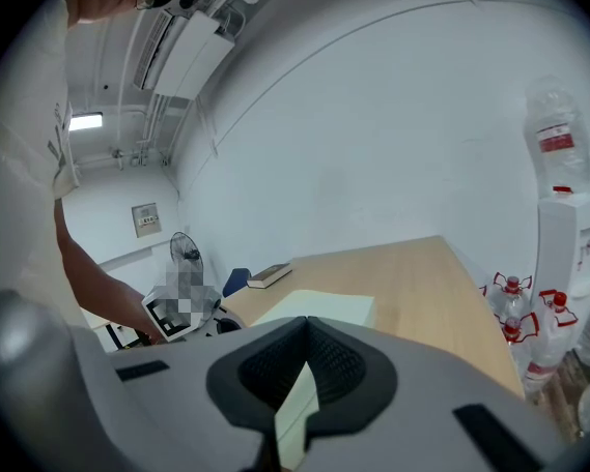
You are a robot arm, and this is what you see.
1. Compute the depth of point (x=297, y=288) in camera coordinates.
[A] 632 millimeters
[B] 321 millimeters
[C] 1244 millimeters
[D] 2450 millimeters
[A]
2. What's the camera's distance to point (x=332, y=272)?
[A] 666 millimeters
[B] 432 millimeters
[C] 182 millimeters
[D] 280 millimeters
[A]
3. How far off is point (x=176, y=238) from whoever took this picture?
[A] 3274 millimeters
[B] 1314 millimeters
[C] 2074 millimeters
[D] 5167 millimeters
[C]
4. How far back from the lens is point (x=448, y=232)?
[A] 1282 millimeters
[B] 856 millimeters
[C] 1919 millimeters
[D] 572 millimeters
[D]
5. If I drew a straight line from point (x=274, y=228) to point (x=176, y=238), how long would it be?
[A] 1776 millimeters
[B] 925 millimeters
[A]
